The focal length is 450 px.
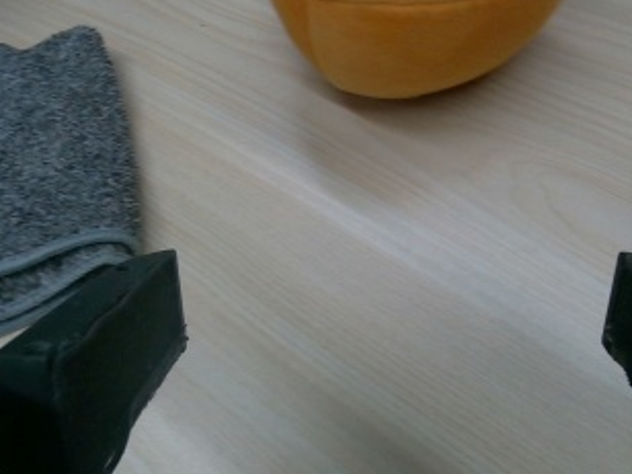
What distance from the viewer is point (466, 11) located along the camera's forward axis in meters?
0.152

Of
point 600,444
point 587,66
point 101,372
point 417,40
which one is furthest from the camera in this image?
point 587,66

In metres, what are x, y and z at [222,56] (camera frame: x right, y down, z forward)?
(-0.050, -0.099, 0.247)

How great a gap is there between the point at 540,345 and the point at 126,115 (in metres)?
0.217

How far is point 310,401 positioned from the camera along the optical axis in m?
0.155

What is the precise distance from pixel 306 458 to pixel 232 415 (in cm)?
2.9

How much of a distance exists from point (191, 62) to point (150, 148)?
0.060 metres

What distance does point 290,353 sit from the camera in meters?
0.164

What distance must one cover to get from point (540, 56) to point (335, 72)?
0.118 m

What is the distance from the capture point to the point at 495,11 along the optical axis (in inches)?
6.10

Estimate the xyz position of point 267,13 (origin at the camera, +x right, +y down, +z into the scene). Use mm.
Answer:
(-28, -130, 261)

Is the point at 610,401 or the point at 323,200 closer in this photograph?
the point at 610,401

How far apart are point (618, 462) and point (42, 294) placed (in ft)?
0.686

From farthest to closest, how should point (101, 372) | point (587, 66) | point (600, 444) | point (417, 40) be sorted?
point (587, 66), point (417, 40), point (600, 444), point (101, 372)

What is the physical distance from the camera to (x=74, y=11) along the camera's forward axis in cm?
28.1

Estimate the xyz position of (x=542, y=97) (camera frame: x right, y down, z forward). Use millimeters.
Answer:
(111, -68, 209)

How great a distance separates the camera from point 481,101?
212 mm

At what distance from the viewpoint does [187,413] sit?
0.158m

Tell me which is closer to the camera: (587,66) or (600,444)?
(600,444)

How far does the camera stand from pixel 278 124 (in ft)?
0.719

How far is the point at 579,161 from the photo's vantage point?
0.621 feet

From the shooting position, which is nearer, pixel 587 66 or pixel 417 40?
pixel 417 40

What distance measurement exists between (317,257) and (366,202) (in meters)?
0.033
